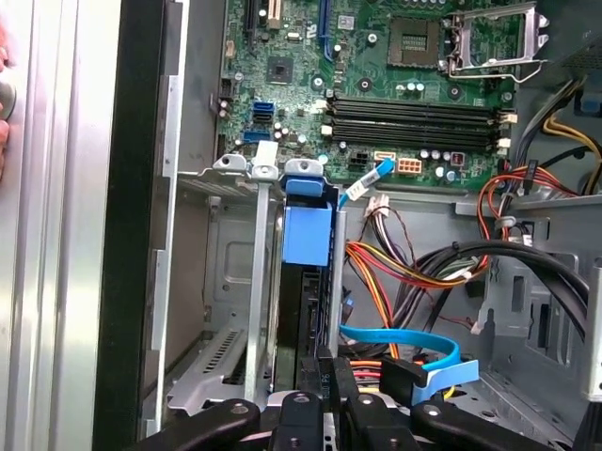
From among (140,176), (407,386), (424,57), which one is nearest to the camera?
(407,386)

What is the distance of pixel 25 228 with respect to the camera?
1.091ft

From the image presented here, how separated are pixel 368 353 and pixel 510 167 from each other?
0.614 ft

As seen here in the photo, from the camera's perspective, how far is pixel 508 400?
255 mm

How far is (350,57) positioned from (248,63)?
0.280 ft

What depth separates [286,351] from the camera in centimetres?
17.7

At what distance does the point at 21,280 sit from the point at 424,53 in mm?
407

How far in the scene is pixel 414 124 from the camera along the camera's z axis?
1.009 ft

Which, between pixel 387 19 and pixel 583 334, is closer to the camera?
pixel 583 334

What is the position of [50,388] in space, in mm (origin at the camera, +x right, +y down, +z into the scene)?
(-229, 145, 336)

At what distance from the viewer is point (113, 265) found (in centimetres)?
15.7

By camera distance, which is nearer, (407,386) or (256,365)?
(407,386)

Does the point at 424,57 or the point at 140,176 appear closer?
the point at 140,176

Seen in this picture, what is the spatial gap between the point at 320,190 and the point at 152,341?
0.100 meters

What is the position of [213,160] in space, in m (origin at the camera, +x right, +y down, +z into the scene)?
(-0.074, -0.059, 0.313)

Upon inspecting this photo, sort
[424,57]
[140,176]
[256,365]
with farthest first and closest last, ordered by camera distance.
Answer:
[424,57], [256,365], [140,176]

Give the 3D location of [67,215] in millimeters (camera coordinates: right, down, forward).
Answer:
(-211, -13, 332)

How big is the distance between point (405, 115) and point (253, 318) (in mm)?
217

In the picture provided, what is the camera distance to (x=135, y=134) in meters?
0.156

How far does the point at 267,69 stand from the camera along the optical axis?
0.310 metres

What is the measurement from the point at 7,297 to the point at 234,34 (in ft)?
1.016

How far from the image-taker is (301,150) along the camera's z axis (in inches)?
12.26

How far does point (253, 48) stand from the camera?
30.5 centimetres
